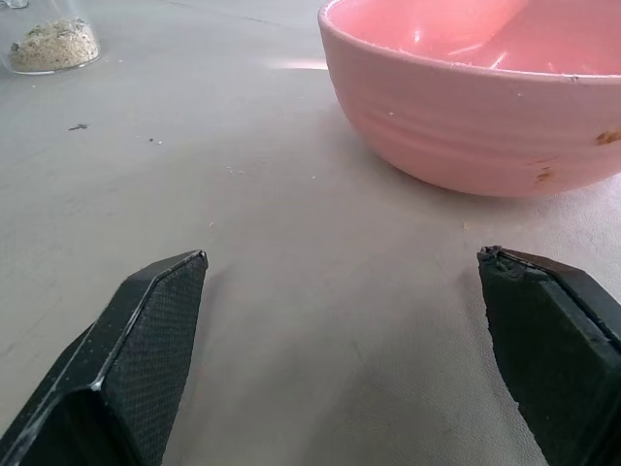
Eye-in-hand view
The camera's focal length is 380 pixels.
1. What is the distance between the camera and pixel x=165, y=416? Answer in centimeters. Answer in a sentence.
From the lens, pixel x=165, y=416 is about 7.1 cm away.
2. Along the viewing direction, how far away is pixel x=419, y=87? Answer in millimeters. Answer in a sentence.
Pixel x=419, y=87 is at a depth of 102 mm.
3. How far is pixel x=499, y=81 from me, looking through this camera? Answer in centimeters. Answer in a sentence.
Measured from the camera, pixel x=499, y=81 is 8.9 cm away.
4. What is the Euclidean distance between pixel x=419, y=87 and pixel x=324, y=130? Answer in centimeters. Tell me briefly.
Straight-line distance, pixel x=419, y=87 to pixel x=324, y=130: 9.1 cm.
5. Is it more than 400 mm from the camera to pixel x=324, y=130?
No
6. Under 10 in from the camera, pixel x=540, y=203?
Yes
